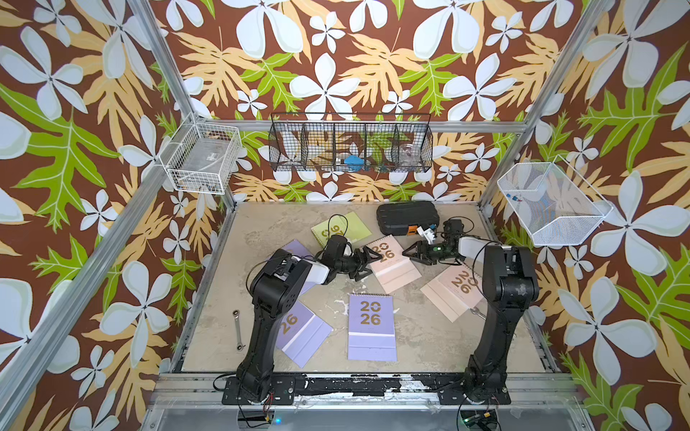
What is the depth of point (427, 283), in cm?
97.4
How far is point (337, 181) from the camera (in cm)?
118.8
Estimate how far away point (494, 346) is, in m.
0.62
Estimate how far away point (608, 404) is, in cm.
66.3
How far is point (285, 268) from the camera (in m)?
0.64
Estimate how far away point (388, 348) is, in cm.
83.2
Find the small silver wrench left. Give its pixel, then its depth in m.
(236, 313), 0.902 m
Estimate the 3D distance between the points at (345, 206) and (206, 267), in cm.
64.3
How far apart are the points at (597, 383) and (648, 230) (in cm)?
42.3
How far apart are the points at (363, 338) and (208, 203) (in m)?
0.81
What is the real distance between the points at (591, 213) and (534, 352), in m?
0.46
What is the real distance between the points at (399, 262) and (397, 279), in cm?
6.7
